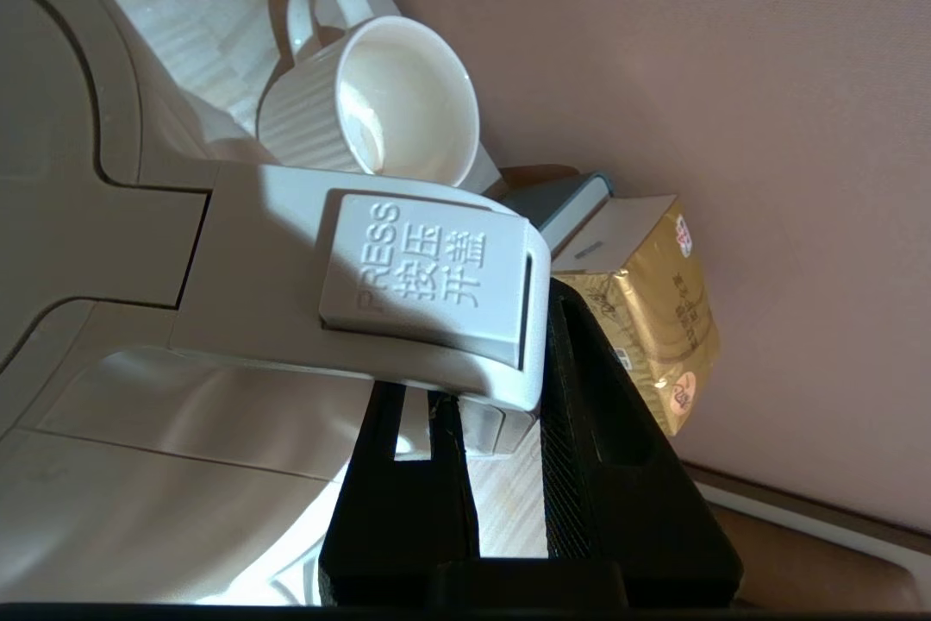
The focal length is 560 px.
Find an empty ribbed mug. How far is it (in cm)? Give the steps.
Location: (383, 104)
Endpoints: (272, 82), (477, 107)
Apparent size = √((477 - 272)² + (107 - 82)²) = 207 px
Actual size ≈ 11.0 cm
Depth = focal length × actual size / apparent size = 560 × 11.0 / 207 = 29.8 cm
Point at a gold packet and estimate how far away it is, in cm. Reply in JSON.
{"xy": [659, 311], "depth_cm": 34.1}
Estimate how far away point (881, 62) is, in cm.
24.8
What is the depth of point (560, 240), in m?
0.369
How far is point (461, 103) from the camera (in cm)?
29.7
